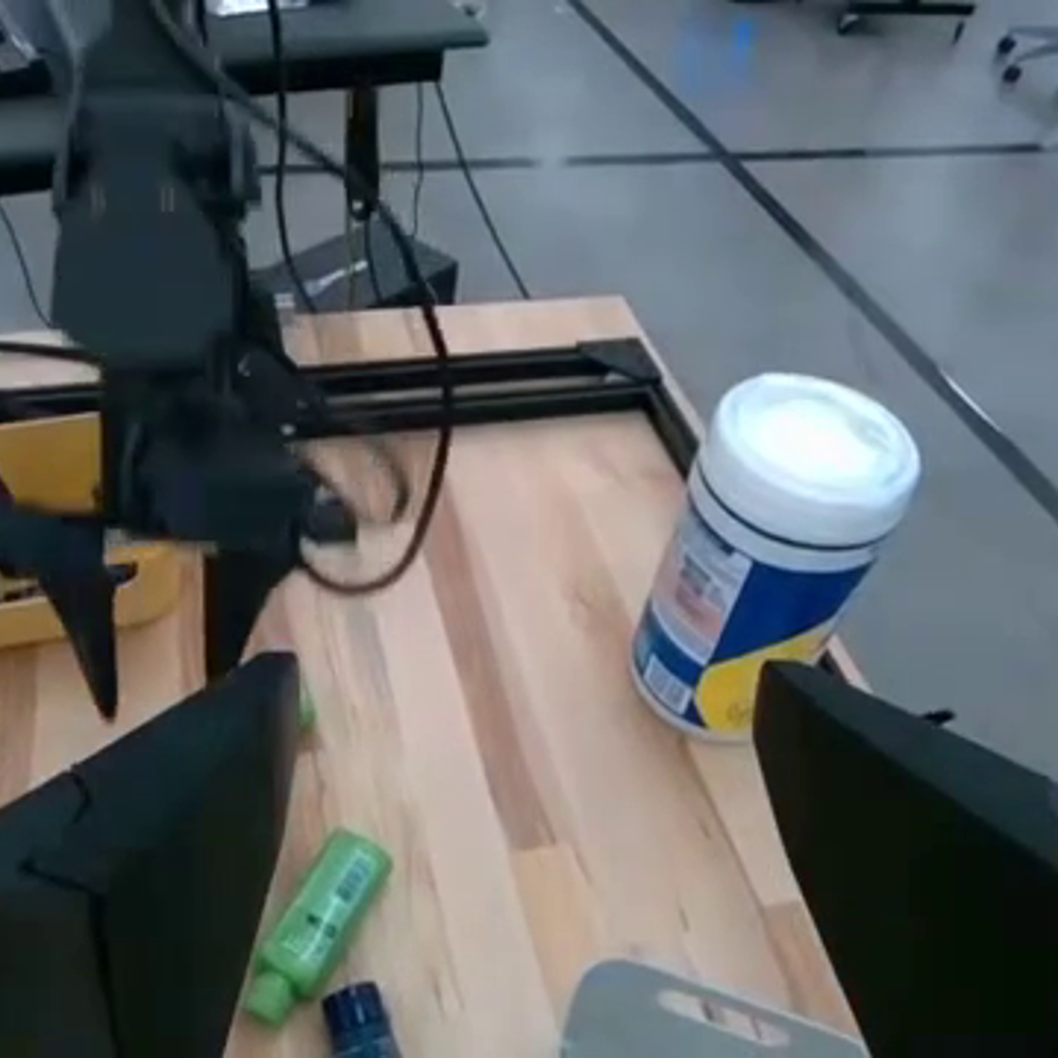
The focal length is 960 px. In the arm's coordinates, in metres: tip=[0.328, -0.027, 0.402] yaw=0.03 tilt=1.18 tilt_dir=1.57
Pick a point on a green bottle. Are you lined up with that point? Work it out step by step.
Green bottle: at (298, 956)
Where the gripper would land if it went straight down: below the picture
Gap right in the picture ≈ -0.055 m
Gap up in the picture ≈ 0.137 m
Picture right, in the arm's axes = (cos(yaw), sin(yaw)) = (cos(0.03), sin(0.03)) = (1.000, 0.030)
Picture up, in the arm's axes = (-sin(yaw), cos(yaw)) = (-0.030, 1.000)
Move = gap right · picture right + gap up · picture up = -0.055 · (1.000, 0.030) + 0.137 · (-0.030, 1.000) = (-0.059, 0.135) m
New position = tip + move = (0.328, -0.027) + (-0.059, 0.135) = (0.269, 0.108) m
Distance to move = √((-0.059)² + 0.135²) = 0.147 m
Lined up (within 0.02 m)? 0.147 ≥ 0.02, so no
